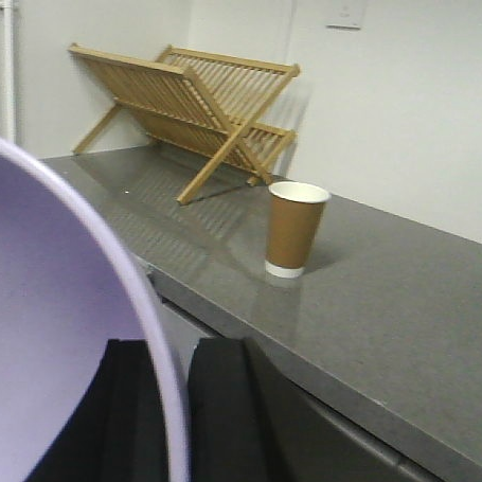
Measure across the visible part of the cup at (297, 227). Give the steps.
Actual span ≈ 15.1 cm
Endpoints: (294, 277), (300, 182)
Span in pixels = √((300 - 294)² + (277 - 182)²) = 95 px
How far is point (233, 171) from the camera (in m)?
1.336
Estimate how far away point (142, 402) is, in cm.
8.9
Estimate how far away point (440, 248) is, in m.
0.977
